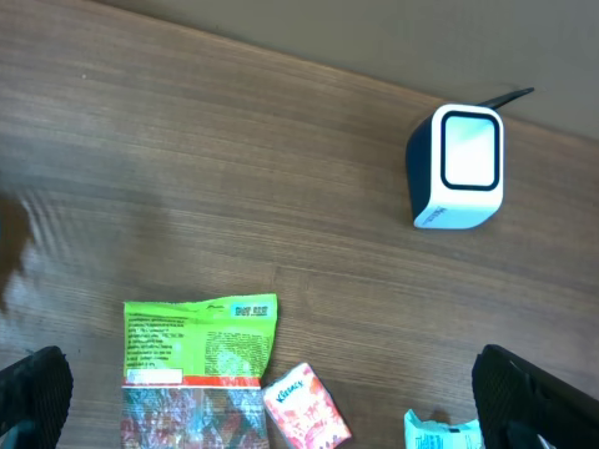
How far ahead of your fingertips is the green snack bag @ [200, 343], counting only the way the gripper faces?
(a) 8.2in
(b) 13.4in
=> (a) 8.2in
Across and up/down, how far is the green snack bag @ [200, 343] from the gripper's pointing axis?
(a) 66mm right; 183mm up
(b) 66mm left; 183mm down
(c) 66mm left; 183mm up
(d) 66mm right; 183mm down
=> (b) 66mm left; 183mm down
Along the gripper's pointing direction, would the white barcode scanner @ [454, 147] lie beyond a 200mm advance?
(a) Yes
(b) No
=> (a) Yes
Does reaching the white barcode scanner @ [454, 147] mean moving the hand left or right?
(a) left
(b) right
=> (b) right
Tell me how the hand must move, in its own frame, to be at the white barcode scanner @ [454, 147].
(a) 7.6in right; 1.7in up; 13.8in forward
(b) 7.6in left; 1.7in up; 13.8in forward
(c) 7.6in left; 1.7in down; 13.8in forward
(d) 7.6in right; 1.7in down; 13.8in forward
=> (d) 7.6in right; 1.7in down; 13.8in forward
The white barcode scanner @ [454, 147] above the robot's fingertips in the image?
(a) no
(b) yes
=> (b) yes
